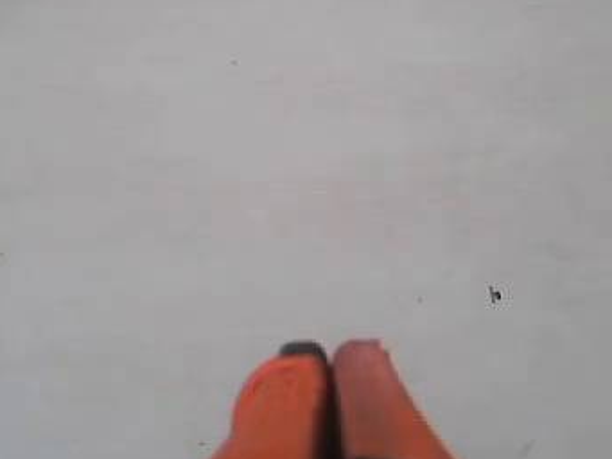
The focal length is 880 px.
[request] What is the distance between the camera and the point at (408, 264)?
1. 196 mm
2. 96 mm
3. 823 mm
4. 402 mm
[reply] 4
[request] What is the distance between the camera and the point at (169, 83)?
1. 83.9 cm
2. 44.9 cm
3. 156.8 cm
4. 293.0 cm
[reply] 2
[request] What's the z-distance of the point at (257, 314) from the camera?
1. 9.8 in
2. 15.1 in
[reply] 2
